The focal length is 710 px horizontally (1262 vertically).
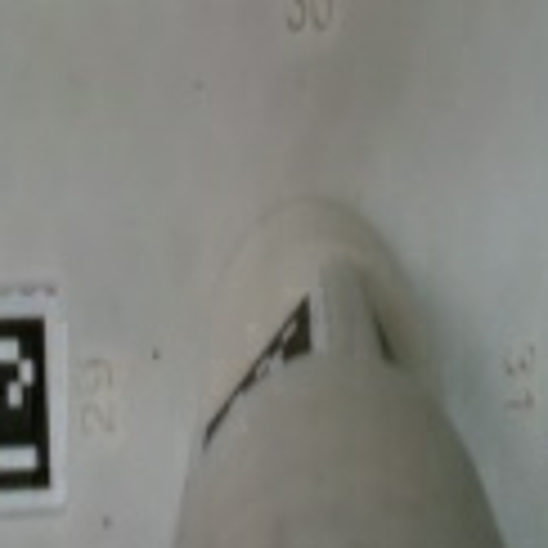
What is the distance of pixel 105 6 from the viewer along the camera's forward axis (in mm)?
140

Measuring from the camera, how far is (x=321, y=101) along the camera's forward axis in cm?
14.4

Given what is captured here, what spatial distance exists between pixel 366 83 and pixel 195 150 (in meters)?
0.036

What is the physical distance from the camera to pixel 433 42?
0.471 feet

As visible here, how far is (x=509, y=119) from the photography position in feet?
0.478

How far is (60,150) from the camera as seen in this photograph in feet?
0.467

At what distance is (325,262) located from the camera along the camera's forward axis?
4.66 inches

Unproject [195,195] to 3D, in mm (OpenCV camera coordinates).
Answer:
(-16, -9, 144)

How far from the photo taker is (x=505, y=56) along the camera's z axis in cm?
14.4

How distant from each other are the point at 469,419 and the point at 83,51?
0.298 ft

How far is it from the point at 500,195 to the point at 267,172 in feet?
0.160

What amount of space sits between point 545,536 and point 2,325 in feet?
0.388

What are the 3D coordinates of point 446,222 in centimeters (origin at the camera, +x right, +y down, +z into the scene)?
(3.6, -0.6, 14.8)

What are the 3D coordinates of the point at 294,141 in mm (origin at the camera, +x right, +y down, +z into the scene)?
(4, -15, 144)

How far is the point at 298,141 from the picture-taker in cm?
14.4

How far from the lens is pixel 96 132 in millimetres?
142

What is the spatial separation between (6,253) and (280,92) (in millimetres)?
58
